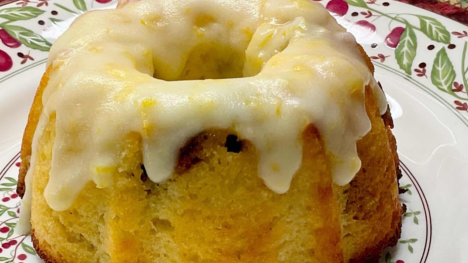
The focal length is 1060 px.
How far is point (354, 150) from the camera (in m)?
0.27
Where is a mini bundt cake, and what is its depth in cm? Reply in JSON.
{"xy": [208, 152], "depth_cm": 26.4}
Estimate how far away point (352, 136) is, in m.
0.27
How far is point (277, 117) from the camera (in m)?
0.26
